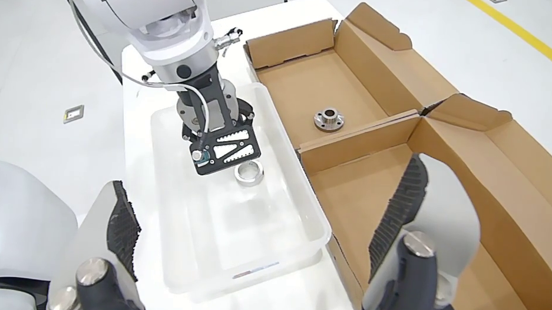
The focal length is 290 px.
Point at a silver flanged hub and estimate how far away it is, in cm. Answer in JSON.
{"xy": [329, 118], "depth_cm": 52.3}
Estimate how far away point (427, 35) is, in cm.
176.8
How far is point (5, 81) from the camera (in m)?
1.86
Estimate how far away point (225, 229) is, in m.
0.44
